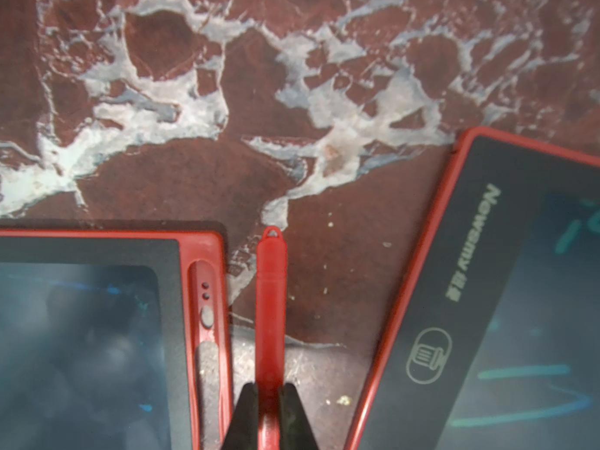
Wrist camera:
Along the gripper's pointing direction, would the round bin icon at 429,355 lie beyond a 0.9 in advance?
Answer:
No
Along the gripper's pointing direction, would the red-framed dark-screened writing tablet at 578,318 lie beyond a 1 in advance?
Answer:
No
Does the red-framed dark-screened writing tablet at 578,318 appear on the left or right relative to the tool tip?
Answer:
Right
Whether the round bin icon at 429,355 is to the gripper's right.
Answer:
Yes
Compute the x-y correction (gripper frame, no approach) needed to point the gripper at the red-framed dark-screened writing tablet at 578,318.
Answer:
Right: 4.0 in, then up: 0.8 in
